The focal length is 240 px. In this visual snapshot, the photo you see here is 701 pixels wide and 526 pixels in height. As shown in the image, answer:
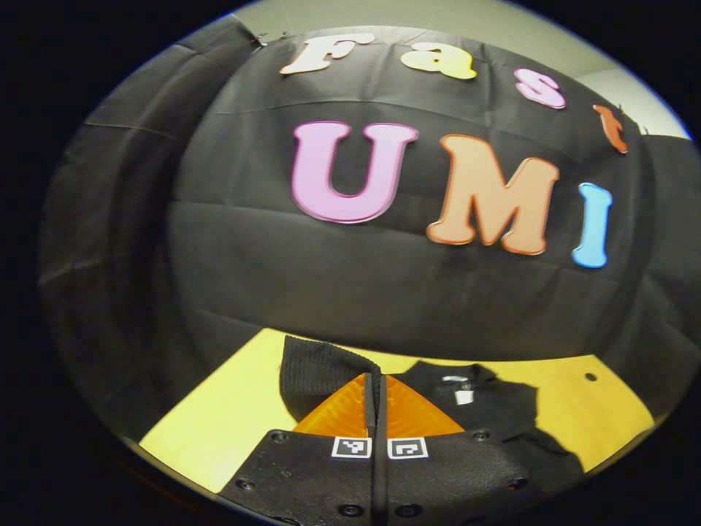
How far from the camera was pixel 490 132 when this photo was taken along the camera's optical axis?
402 mm

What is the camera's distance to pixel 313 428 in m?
0.071

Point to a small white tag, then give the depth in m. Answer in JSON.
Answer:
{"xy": [464, 397], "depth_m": 0.345}

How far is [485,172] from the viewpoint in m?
0.426

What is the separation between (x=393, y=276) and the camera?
0.543m

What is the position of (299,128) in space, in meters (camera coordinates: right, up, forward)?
(-0.152, 0.415, 0.524)

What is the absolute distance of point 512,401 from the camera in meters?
0.297

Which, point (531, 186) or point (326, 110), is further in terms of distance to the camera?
point (326, 110)

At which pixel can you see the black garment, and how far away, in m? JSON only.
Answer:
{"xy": [497, 408], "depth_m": 0.290}

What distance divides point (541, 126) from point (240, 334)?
1.116m

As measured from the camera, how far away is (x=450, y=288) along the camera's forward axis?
20.32 inches

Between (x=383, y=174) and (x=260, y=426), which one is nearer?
(x=260, y=426)

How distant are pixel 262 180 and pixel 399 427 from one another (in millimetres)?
648

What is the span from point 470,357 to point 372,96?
0.862m

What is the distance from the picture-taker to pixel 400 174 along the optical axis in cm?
48.8

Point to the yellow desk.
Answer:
(225, 420)

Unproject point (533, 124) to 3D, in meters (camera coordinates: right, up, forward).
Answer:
(0.463, 0.428, 0.355)

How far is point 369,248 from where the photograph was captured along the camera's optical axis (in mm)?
543

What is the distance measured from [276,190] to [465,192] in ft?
1.537

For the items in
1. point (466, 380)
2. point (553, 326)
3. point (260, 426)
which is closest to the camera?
point (260, 426)
